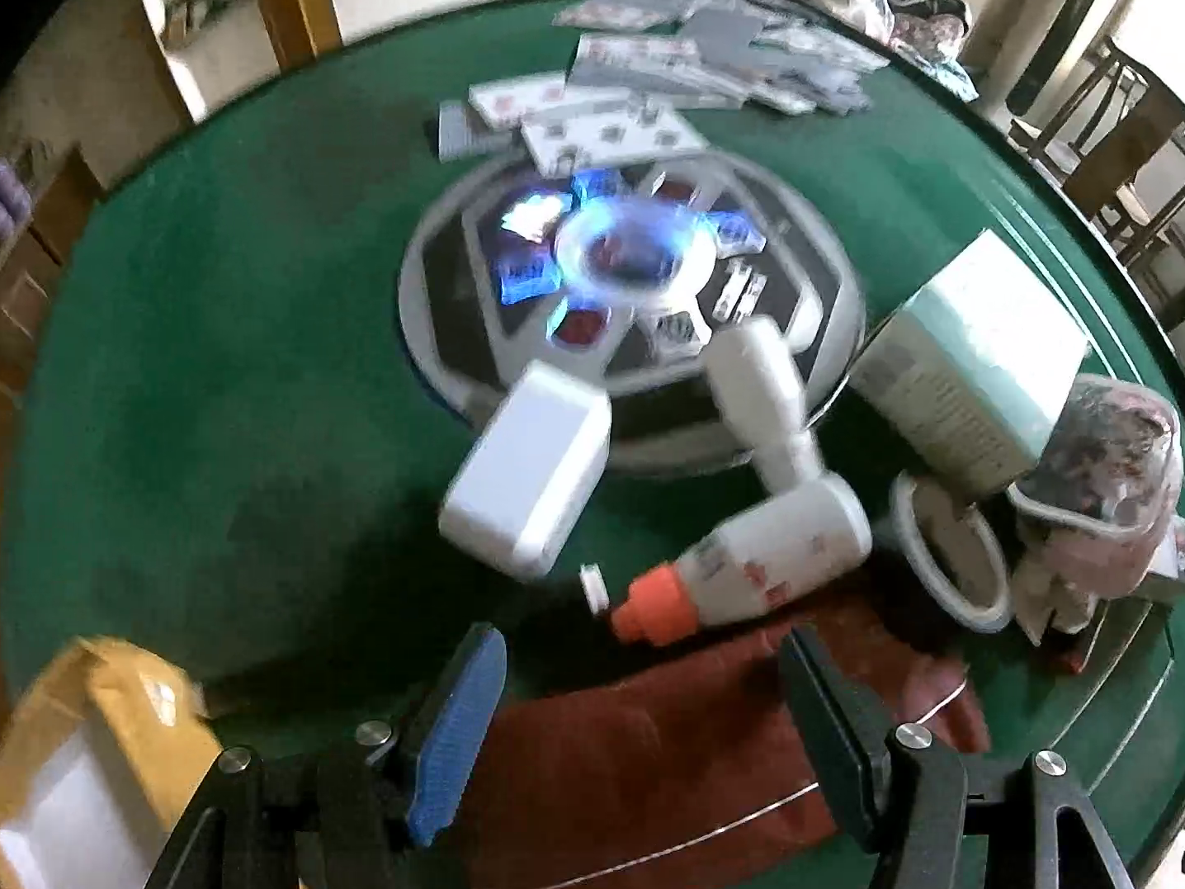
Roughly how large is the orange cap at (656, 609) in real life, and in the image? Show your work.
Real size ≈ 2.3 cm
Edges: (613, 631), (688, 593)
Apparent size = √((688 − 613)² + (631 − 593)²) = 84 px
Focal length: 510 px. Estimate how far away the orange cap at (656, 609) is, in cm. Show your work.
Distance = focal length × real size ÷ apparent size = 510 × 2.3 ÷ 84 = 14.0 cm
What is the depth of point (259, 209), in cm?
18.9
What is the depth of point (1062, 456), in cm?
15.0
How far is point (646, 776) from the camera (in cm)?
11.5
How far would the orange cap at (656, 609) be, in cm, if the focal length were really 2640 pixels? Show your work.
Distance = focal length × real size ÷ apparent size = 2640 × 2.3 ÷ 84 = 72.3 cm
